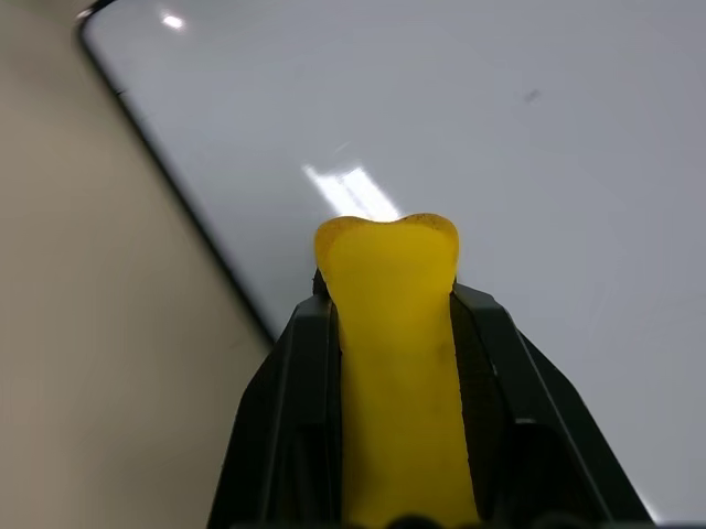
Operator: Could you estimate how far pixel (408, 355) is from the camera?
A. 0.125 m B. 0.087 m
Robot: B
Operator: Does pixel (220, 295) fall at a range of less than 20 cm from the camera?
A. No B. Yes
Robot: B
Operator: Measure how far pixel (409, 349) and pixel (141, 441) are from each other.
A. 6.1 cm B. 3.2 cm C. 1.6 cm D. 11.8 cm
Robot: A
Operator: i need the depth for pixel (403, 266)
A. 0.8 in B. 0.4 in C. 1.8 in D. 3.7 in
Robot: D
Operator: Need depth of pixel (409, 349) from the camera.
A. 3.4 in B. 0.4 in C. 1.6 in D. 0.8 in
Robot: A
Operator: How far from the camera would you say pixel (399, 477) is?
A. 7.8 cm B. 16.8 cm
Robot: A
